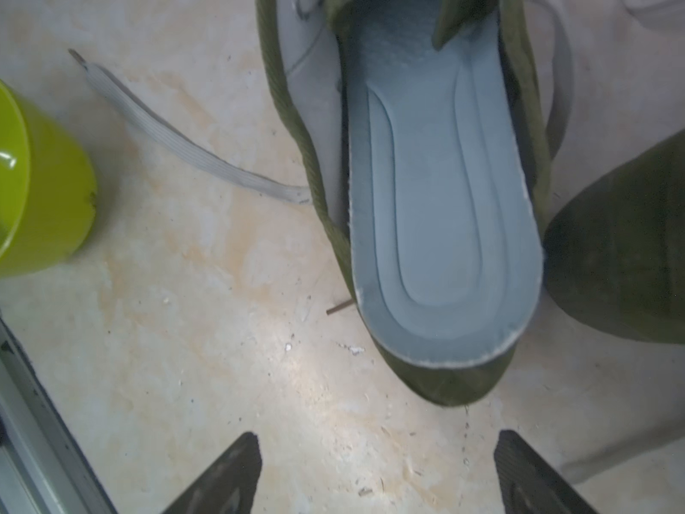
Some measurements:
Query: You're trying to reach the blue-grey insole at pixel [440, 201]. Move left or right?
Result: right
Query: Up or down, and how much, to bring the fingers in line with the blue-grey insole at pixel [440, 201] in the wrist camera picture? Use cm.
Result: 6.3 up
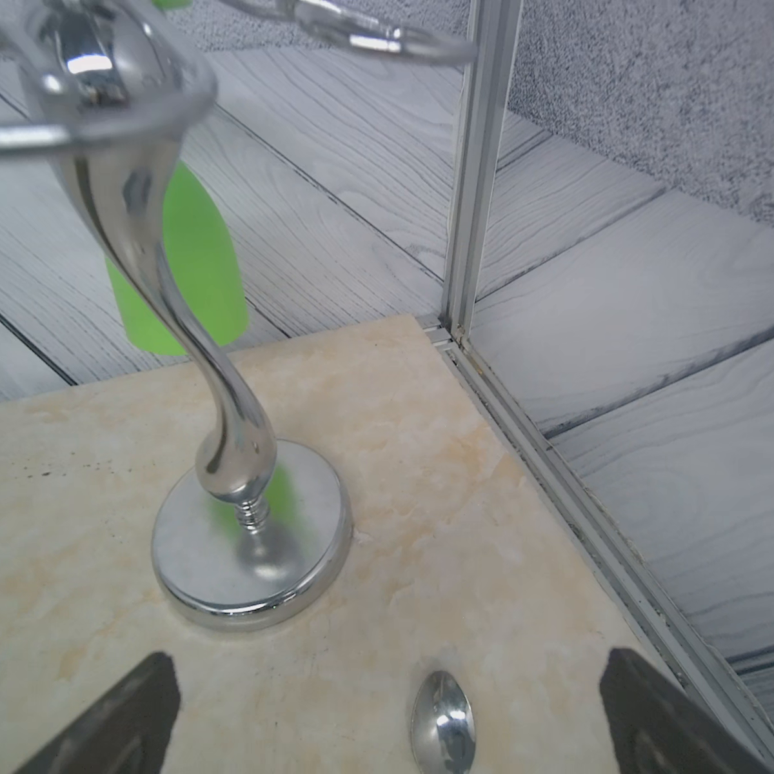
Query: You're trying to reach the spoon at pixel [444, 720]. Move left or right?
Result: right
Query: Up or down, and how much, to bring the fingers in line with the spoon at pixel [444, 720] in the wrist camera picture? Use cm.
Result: 17.2 down
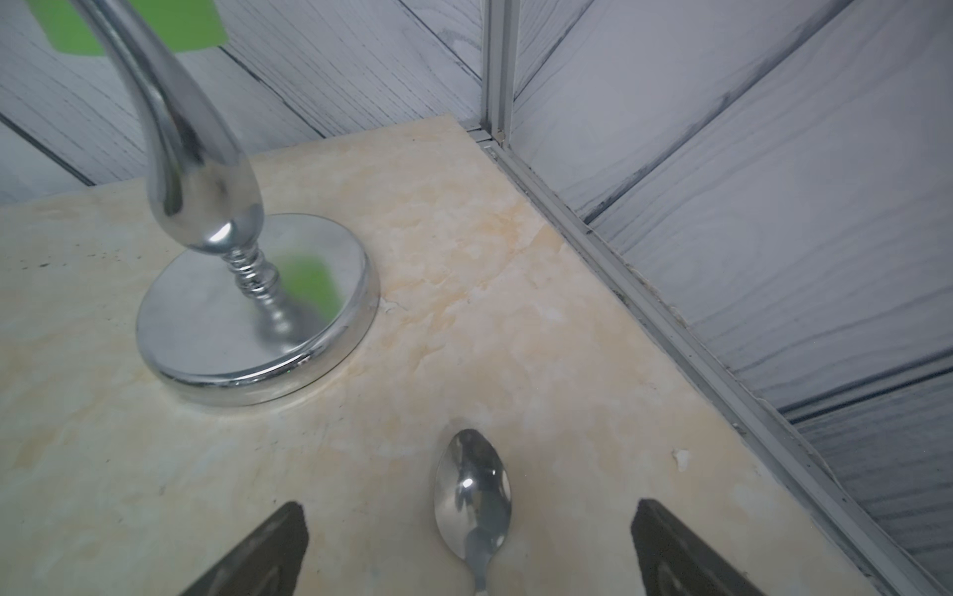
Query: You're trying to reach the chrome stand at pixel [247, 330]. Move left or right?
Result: left
